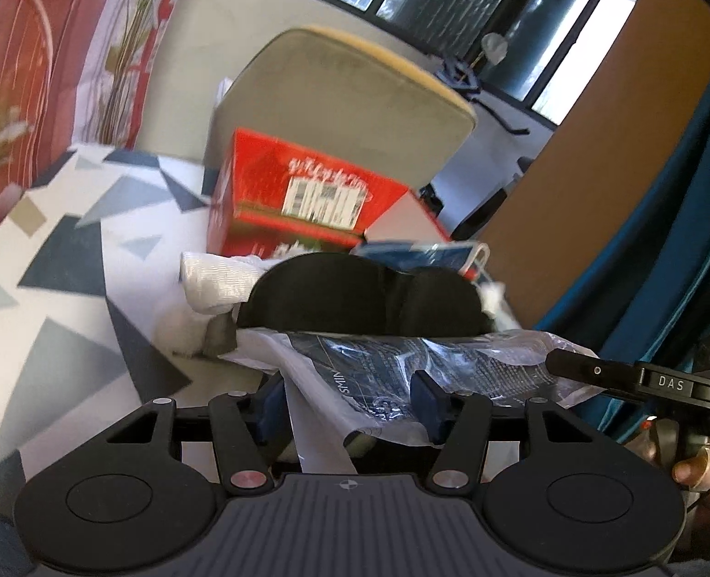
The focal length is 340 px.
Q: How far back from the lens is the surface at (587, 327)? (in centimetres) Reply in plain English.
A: Its depth is about 62.3 centimetres.
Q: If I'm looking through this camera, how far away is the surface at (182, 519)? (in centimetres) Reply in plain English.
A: Its depth is about 4.4 centimetres.
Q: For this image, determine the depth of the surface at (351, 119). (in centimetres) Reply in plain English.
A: About 53.7 centimetres.
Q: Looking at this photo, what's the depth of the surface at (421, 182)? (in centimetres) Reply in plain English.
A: Looks like 73.8 centimetres.
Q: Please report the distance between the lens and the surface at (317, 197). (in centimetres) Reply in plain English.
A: Around 53.7 centimetres.
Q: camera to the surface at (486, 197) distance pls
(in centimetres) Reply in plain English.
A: I'd estimate 141.8 centimetres.
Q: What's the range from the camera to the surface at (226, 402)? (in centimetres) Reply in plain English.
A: About 9.3 centimetres from the camera.
